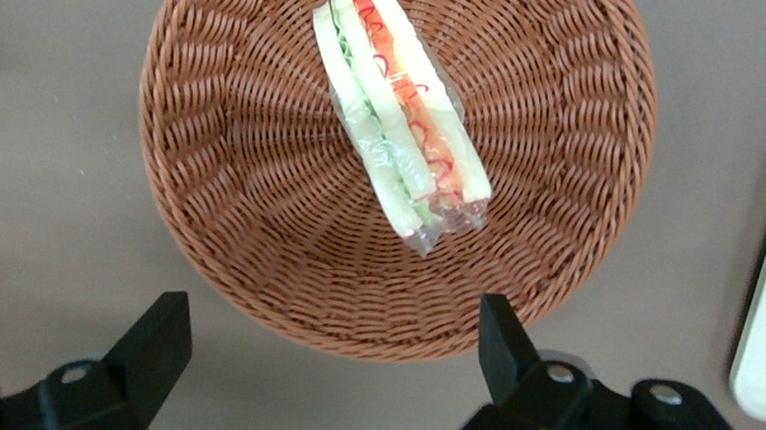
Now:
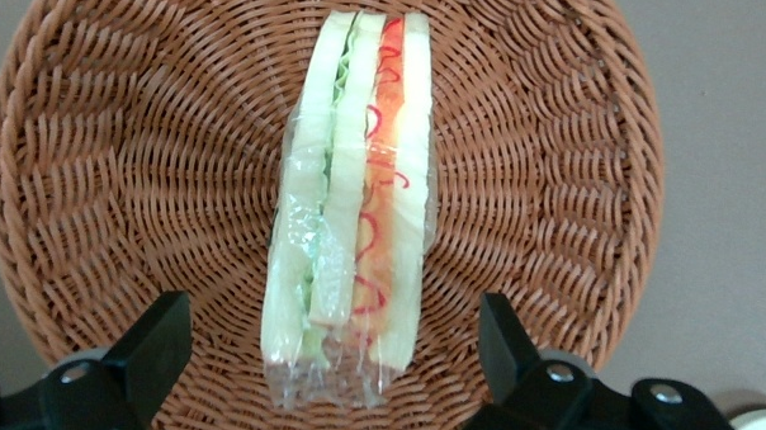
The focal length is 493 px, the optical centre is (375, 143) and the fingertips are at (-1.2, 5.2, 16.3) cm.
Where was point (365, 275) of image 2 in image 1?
[431, 156]
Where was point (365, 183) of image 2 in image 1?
[400, 104]
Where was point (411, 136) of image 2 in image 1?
[411, 56]
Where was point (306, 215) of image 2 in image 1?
[375, 144]
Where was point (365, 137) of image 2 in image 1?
[384, 76]
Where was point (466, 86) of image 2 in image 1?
[472, 20]
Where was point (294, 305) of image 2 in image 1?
[399, 197]
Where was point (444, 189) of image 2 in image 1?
[475, 105]
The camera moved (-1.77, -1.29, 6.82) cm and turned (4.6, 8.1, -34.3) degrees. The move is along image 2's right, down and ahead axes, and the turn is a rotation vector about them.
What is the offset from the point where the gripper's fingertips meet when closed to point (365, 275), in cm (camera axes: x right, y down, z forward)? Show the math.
Same point in image 1: (431, 156)
Lens distortion: small
With the camera's turn undone = (431, 156) rotated by (-4.6, -8.1, 34.3) degrees = (337, 203)
Parallax in y = 203 - 275 = -72 px
Pixels from centre = 203 - 143 = 60 px
Depth = (focal length * move down - pixels from centre * move ahead) / parallax = (493 * (-1.29) - 60 * 6.82) / (-72) = (-635.97 - 409.2) / (-72) = -1045.17 / (-72) = 14.5 cm
Right of the camera = (x - centre x) * depth / focal length = (365 - 375) * 14.5 / 493 = -0.3 cm
Down from the camera = (y - centre y) * depth / focal length = (275 - 143) * 14.5 / 493 = 3.9 cm
From the fingertips = (right, down, depth) - fingertips = (-0.3, 3.9, 14.5) - (-1.2, 5.2, 16.3) = (0.9, -1.3, -1.8) cm
Between the fingers? maybe
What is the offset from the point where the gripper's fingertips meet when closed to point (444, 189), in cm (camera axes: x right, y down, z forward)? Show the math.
Same point in image 1: (475, 105)
Lens distortion: small
With the camera's turn undone = (475, 105) rotated by (-4.6, -8.1, 34.3) degrees = (401, 184)
Parallax in x = 401 - 444 = -43 px
Pixels from centre = 401 - 375 = 26 px
Depth = (focal length * move right - pixels from centre * move ahead) / parallax = (493 * (-1.77) - 26 * 6.82) / (-43) = (-872.61 - 177.32) / (-43) = -1049.93 / (-43) = 24.4 cm
Right of the camera = (x - centre x) * depth / focal length = (444 - 375) * 24.4 / 493 = 3.4 cm
Down from the camera = (y - centre y) * depth / focal length = (189 - 143) * 24.4 / 493 = 2.3 cm
From the fingertips = (right, down, depth) - fingertips = (3.4, 2.3, 24.4) - (-1.2, 5.2, 16.3) = (4.6, -2.9, 8.1) cm
Between the fingers? no
